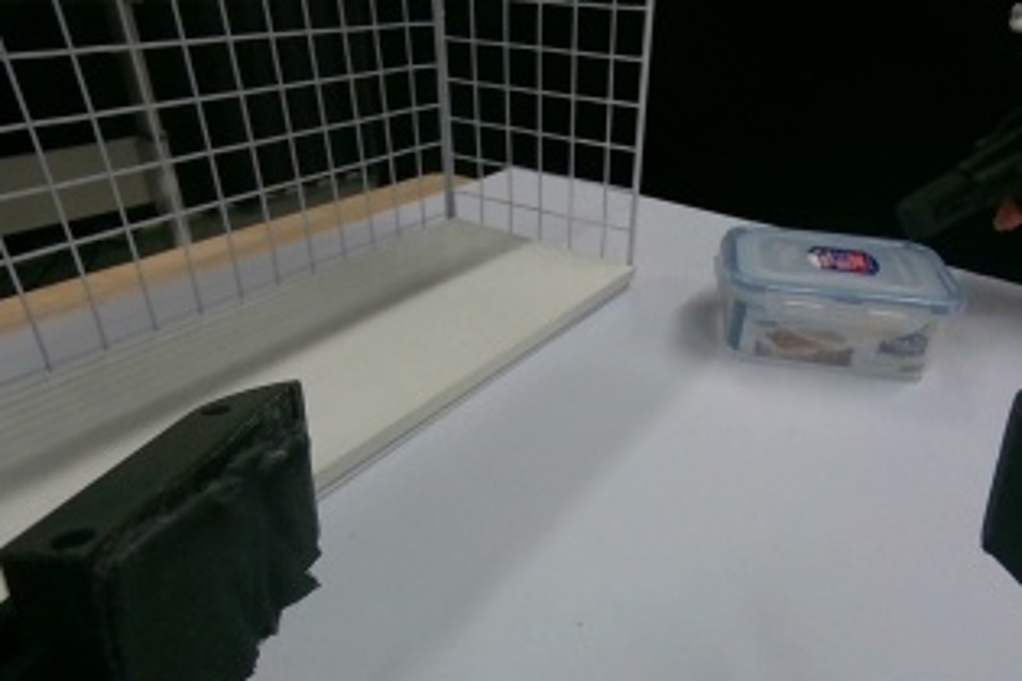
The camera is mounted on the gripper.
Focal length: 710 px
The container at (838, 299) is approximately 11.6 cm in width.
